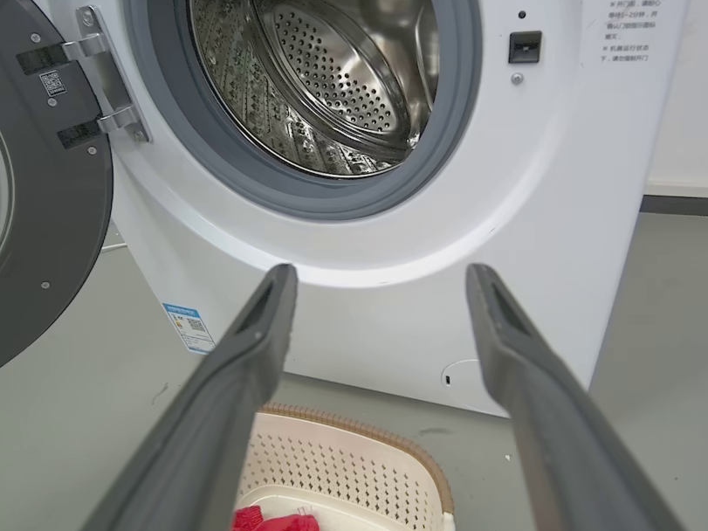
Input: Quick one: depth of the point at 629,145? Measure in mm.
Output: approx. 304 millimeters
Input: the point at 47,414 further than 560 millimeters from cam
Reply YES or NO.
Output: YES
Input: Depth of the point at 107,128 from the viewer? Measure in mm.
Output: approx. 458 millimeters
